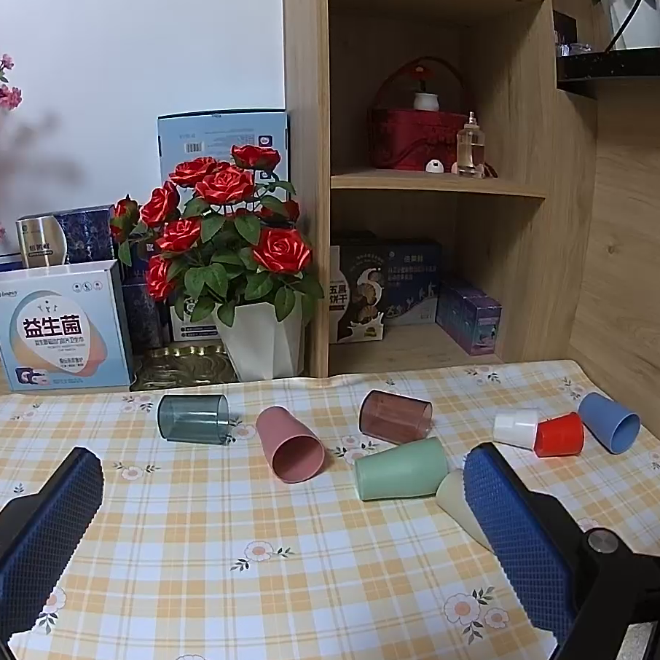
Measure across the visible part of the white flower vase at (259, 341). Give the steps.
True size ≈ 12.8 cm
Edges: (224, 346), (302, 337)
Size in the image = √((302 - 224)² + (346 - 337)²) = 79 px
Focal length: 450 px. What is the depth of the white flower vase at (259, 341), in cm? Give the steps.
Depth = focal length × true size / size in the image = 450 × 12.8 / 79 = 72.9 cm
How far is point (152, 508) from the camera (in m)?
0.485
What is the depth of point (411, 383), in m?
0.742
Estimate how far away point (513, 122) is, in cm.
71.0
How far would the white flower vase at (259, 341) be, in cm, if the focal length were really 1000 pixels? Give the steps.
Depth = focal length × true size / size in the image = 1000 × 12.8 / 79 = 162.0 cm
